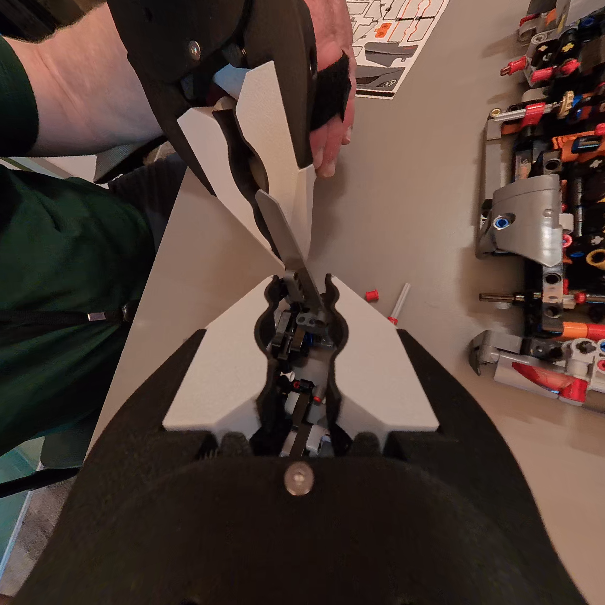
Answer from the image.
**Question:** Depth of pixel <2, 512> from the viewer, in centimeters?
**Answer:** 153.0 cm

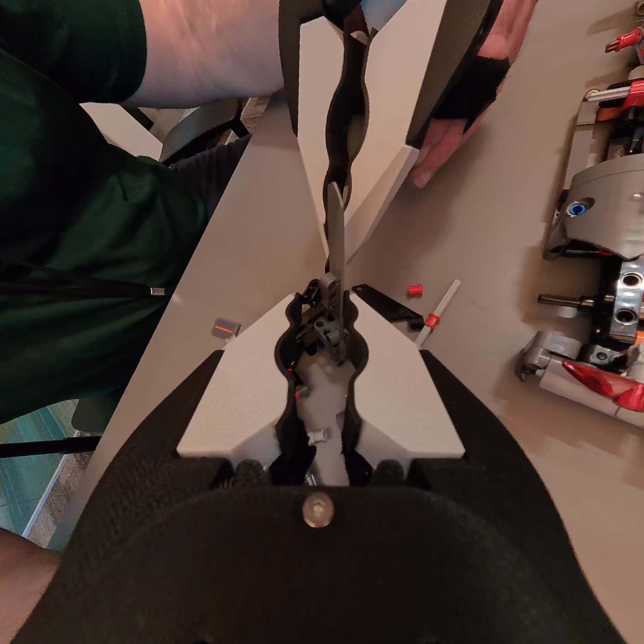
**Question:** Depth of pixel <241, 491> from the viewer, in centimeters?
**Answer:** 5.2 cm

